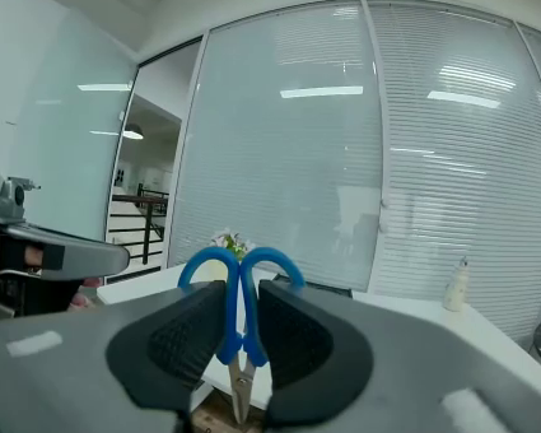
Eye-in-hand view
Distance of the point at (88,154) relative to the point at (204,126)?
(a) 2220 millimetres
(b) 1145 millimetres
b
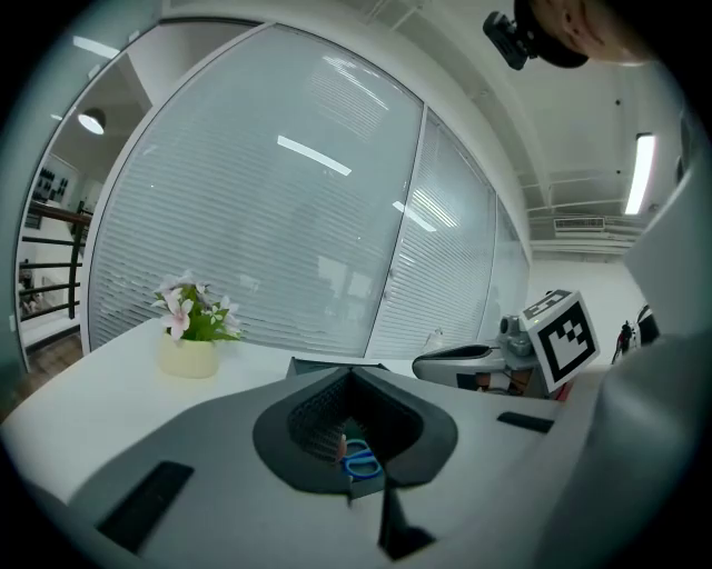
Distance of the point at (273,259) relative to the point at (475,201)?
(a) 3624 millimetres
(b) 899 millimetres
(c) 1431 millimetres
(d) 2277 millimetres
c
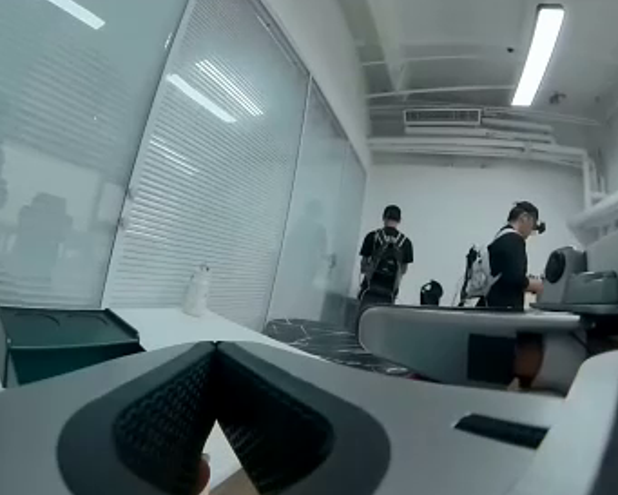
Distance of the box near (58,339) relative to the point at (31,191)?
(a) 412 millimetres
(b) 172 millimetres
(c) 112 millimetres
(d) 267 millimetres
a
